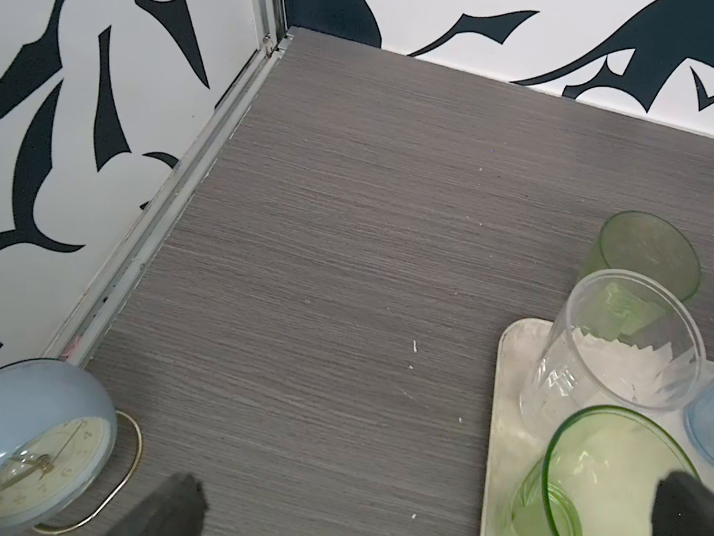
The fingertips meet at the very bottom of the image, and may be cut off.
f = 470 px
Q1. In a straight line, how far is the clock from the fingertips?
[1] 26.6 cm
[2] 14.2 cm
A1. [1]

